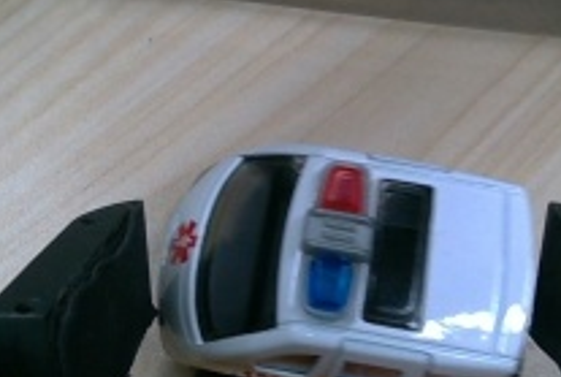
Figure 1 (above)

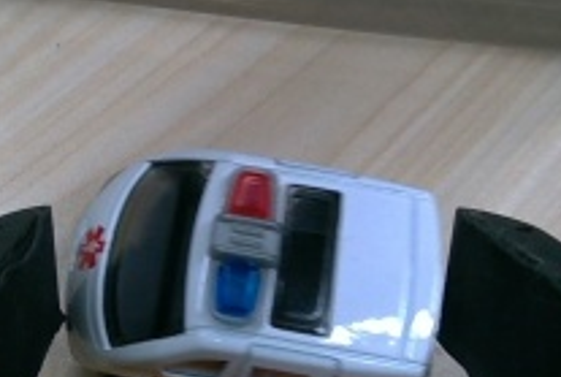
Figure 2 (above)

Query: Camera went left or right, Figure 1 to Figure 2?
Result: right
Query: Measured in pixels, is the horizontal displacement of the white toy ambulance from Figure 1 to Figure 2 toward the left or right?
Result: left
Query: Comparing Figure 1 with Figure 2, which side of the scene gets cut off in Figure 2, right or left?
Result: left
